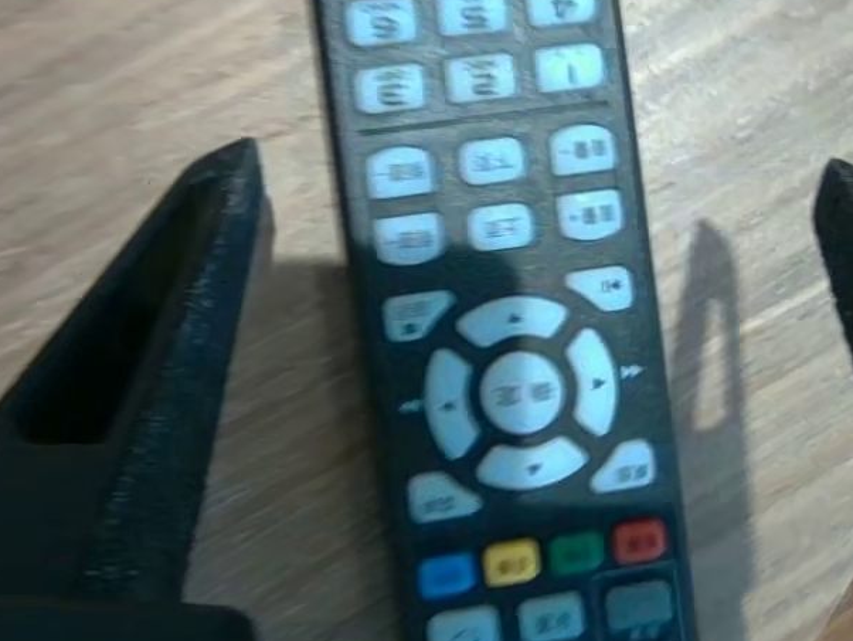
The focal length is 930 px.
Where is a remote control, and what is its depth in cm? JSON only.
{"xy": [489, 545], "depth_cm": 14.4}
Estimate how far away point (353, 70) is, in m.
0.145
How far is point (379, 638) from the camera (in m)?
0.163
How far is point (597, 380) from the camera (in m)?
0.146
